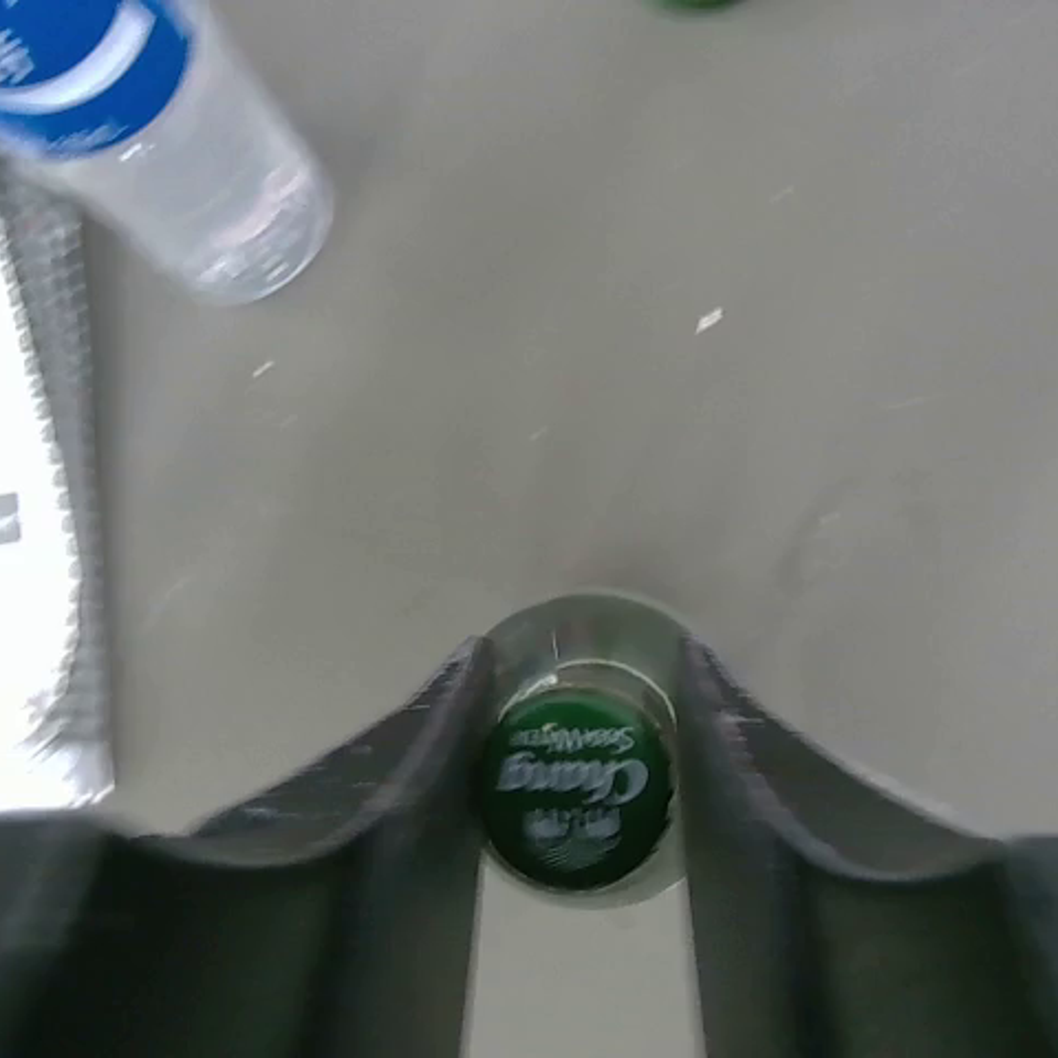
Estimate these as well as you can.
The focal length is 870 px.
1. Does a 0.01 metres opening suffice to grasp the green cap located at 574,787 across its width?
no
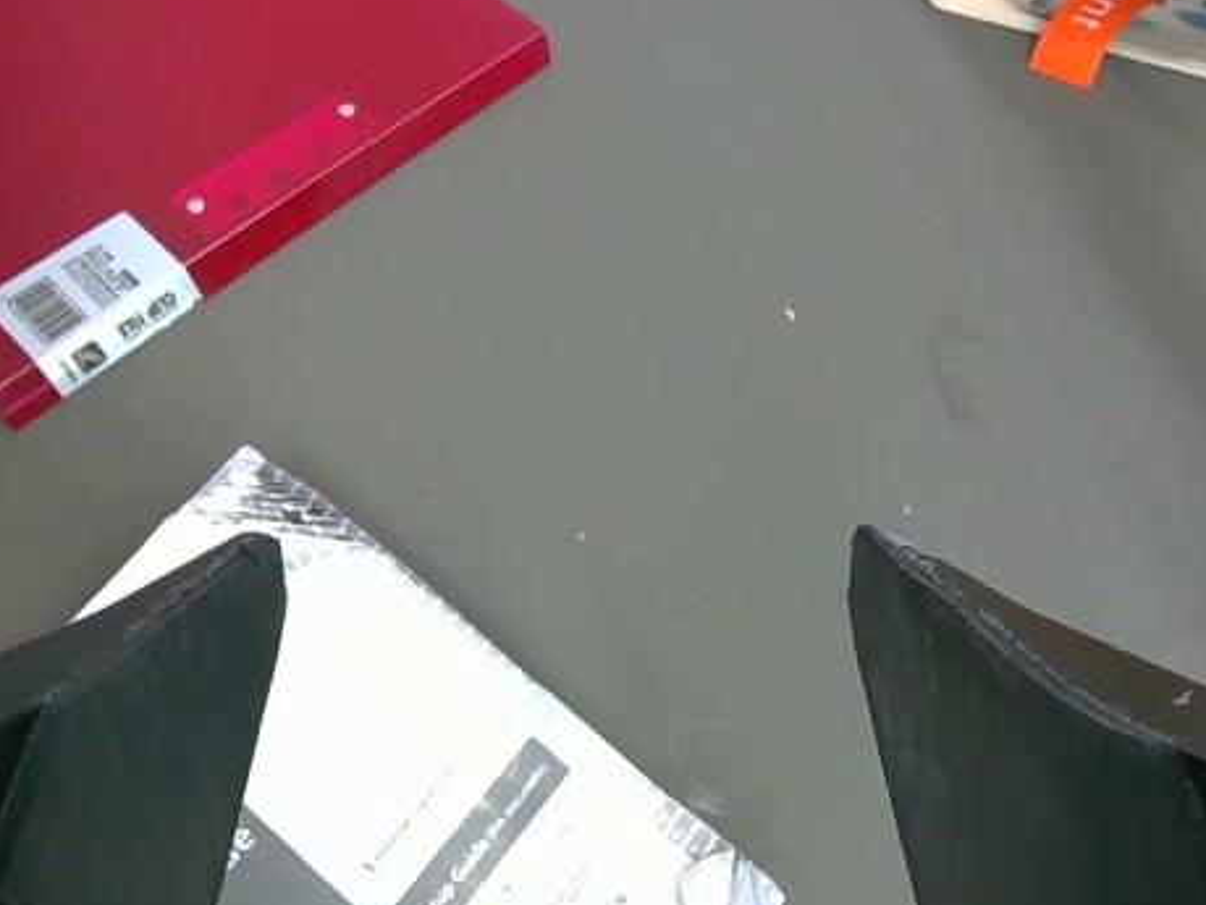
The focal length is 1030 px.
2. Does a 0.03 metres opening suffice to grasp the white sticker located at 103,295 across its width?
no
